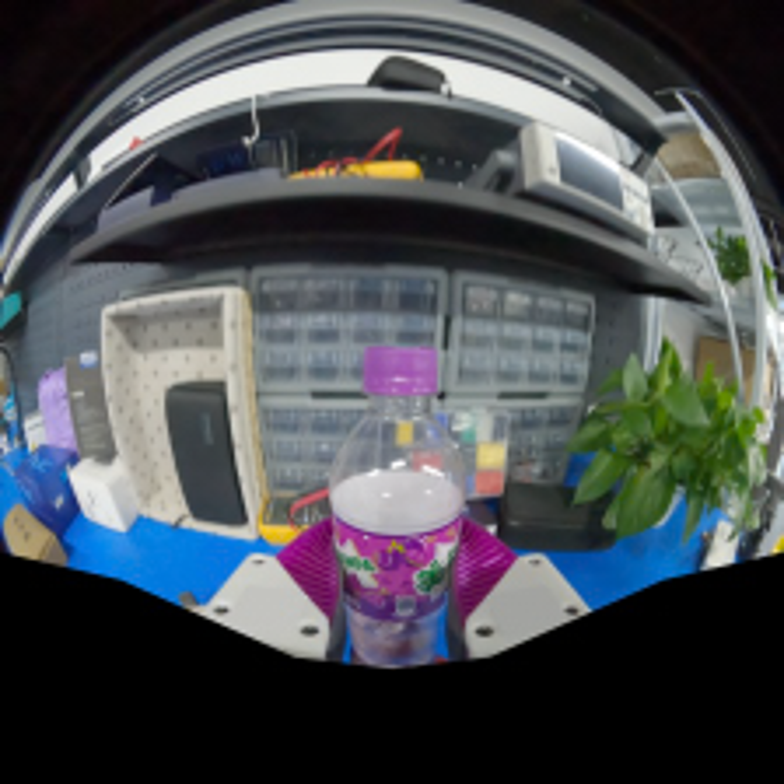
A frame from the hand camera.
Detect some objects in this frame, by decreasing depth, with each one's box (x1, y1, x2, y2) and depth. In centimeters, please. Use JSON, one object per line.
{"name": "black box", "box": [497, 483, 616, 550], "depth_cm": 36.0}
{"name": "black box", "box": [164, 382, 245, 525], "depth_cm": 32.4}
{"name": "yellow multimeter", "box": [290, 161, 424, 178], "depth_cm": 28.3}

